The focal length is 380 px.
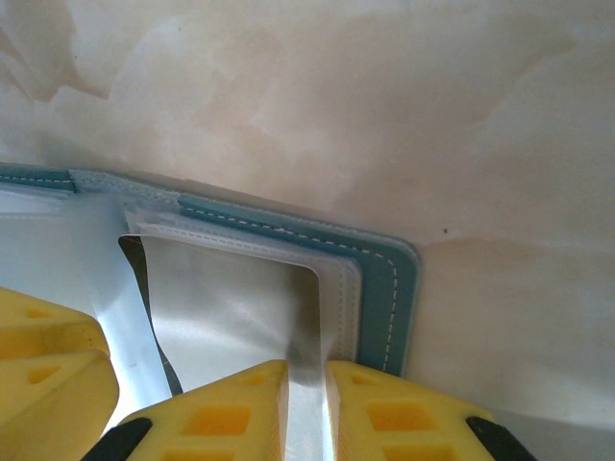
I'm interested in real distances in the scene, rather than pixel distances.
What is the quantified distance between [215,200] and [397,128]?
4.7 centimetres

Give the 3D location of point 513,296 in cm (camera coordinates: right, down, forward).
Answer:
(3.6, 1.1, 6.6)

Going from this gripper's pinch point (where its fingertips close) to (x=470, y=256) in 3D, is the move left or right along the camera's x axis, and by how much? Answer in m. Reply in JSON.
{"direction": "right", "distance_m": 0.028}

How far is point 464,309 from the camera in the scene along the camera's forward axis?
7.2 cm

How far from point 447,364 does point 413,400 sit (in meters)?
0.015

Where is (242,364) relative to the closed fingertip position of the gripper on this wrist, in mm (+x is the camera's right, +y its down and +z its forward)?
(-18, 0, 10)

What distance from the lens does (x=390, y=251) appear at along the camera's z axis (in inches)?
2.86

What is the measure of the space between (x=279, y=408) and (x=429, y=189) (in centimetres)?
5.0

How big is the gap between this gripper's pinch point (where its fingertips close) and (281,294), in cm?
2.4

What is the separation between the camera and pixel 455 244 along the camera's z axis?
67mm

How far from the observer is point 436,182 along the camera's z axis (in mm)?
63

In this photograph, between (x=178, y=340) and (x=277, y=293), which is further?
(x=178, y=340)

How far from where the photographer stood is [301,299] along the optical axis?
8.3 cm

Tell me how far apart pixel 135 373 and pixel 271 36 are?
0.110m

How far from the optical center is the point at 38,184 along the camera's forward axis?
0.112 metres

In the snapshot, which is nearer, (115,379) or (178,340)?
(115,379)

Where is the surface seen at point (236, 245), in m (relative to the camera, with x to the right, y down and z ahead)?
(-0.016, 0.002, 0.084)

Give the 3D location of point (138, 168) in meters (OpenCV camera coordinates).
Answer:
(-0.045, -0.017, 0.099)

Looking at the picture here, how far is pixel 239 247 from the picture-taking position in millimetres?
84

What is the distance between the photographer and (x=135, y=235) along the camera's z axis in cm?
9.9

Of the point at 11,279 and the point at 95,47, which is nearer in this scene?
the point at 95,47

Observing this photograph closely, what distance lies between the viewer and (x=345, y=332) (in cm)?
8.3

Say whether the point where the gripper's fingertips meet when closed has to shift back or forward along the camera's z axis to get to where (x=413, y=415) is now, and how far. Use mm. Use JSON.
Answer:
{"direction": "back", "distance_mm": 23}

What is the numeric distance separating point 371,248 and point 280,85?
0.114 feet
